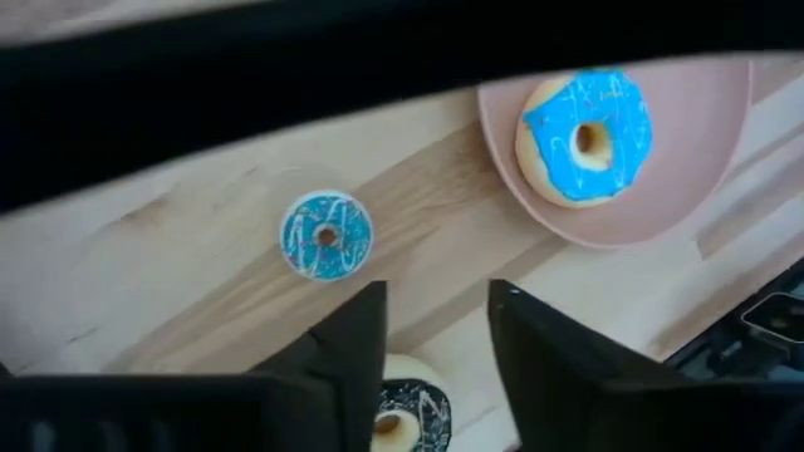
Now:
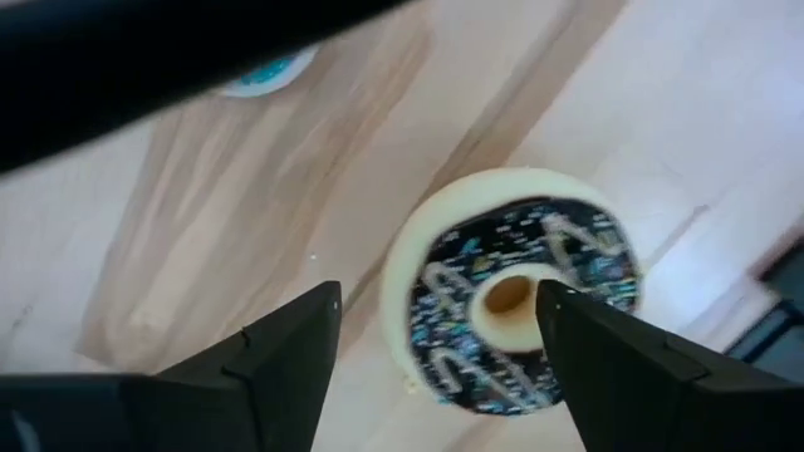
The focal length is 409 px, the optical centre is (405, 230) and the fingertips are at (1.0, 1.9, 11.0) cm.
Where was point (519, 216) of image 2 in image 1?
[410, 386]
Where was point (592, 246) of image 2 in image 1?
[436, 413]
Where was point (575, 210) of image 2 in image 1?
[435, 392]
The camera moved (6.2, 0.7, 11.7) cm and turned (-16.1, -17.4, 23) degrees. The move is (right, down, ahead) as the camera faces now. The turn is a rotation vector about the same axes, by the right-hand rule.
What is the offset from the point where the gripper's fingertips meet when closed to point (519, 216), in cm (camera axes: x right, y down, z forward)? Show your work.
In image 1: (410, 386)
Lens distortion: small
Corrected for the turn = (410, 386) rotated by (16.1, 17.4, -23) degrees = (572, 233)
Disparity in x = 572 - 519 = 53 px
Pixels from centre = 572 - 405 = 167 px
Depth = (focal length × move right - pixels from centre × move ahead) / disparity = (409 × 6.2 - 167 × 11.7) / 53 = (2535.8 - 1953.9) / 53 = 581.9 / 53 = 11.0 cm
Right of the camera = (x - centre x) × depth / focal length = (519 - 405) × 11.0 / 409 = 3.1 cm
Down from the camera = (y - centre y) × depth / focal length = (216 - 230) × 11.0 / 409 = -0.4 cm
From the fingertips = (right, down, depth) - fingertips = (3.1, -0.4, 11.0) - (1.0, 1.9, 11.0) = (2.1, -2.3, 0.0) cm
Is that point where the fingertips would close? no
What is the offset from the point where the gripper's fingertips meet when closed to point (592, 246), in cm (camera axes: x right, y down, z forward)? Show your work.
In image 1: (436, 413)
Lens distortion: small, but there's too little parallax to triangulate reliably
Depth by eye ≈ 11.8 cm
Right of the camera = (x - centre x) × depth / focal length = (592 - 405) × 11.8 / 409 = 5.4 cm
Down from the camera = (y - centre y) × depth / focal length = (246 - 230) × 11.8 / 409 = 0.5 cm
From the fingertips = (right, down, depth) - fingertips = (5.4, 0.5, 11.8) - (1.0, 1.9, 11.0) = (4.4, -1.4, 0.8) cm
Is that point where the fingertips would close? maybe
